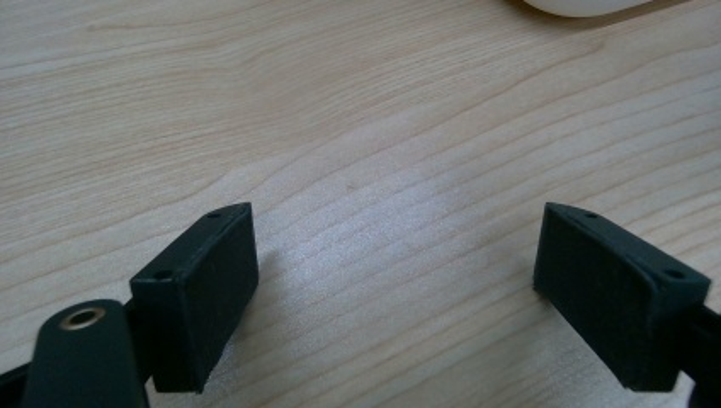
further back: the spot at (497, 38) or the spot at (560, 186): spot at (497, 38)
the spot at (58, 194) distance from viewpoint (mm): 119
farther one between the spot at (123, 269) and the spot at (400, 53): spot at (400, 53)
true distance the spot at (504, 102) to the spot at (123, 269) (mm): 139
